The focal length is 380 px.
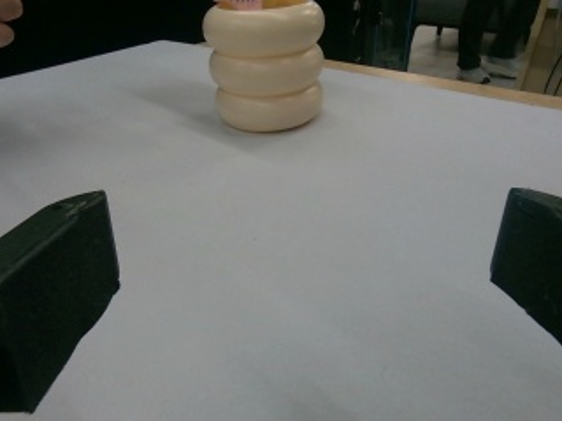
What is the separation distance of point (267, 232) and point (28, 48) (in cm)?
75.2

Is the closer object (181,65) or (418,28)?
(181,65)

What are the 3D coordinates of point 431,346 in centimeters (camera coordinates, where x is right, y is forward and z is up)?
(6.3, 16.0, -5.7)

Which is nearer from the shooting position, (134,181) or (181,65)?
(134,181)

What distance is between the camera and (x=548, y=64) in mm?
1274

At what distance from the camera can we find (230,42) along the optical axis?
29.6 centimetres

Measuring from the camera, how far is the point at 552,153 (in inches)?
11.30

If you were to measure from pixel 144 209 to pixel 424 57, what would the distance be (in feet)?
10.743

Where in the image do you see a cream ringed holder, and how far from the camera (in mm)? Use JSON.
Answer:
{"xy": [267, 67], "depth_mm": 305}

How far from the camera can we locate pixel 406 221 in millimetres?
230

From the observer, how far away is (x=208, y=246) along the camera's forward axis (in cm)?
22.1

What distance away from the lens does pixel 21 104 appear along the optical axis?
0.440m

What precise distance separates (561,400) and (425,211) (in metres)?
0.121

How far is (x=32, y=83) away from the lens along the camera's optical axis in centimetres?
50.9

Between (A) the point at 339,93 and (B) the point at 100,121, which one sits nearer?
(B) the point at 100,121

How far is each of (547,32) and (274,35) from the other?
53.74 inches

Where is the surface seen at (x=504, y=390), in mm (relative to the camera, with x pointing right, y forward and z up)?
(84, 143, -68)

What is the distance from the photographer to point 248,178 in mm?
281
